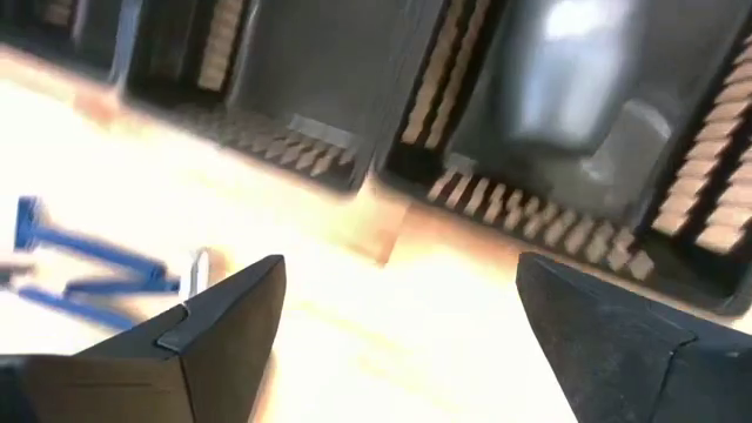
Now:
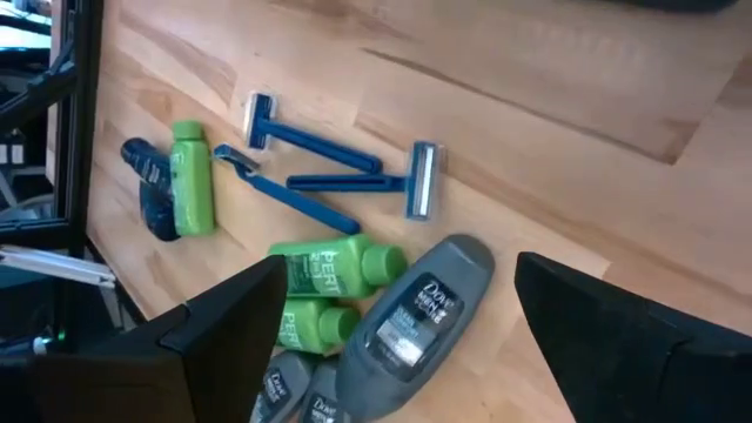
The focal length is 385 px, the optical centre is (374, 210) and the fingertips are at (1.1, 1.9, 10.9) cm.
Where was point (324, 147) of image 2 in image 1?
[101, 249]
